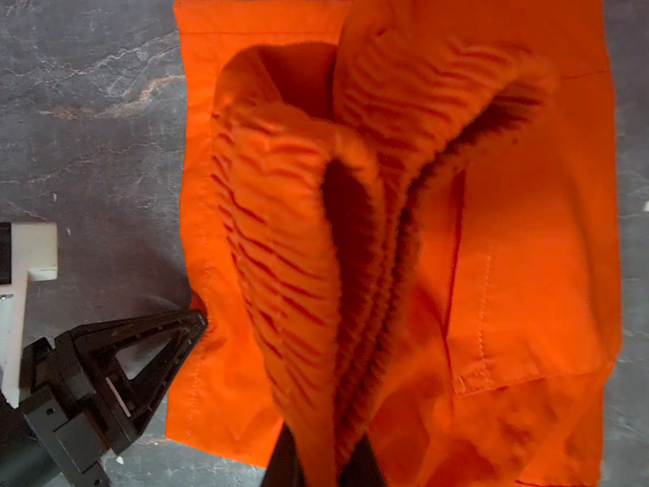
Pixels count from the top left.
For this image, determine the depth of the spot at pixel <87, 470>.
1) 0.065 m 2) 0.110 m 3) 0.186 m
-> 3) 0.186 m
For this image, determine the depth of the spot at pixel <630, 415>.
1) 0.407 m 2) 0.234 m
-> 2) 0.234 m
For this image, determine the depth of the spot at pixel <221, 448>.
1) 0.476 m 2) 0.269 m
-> 2) 0.269 m
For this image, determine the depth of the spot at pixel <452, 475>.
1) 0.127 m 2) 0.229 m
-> 2) 0.229 m
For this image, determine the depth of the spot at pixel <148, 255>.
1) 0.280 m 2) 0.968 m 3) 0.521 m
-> 1) 0.280 m
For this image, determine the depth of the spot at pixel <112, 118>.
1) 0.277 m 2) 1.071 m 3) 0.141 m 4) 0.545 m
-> 1) 0.277 m
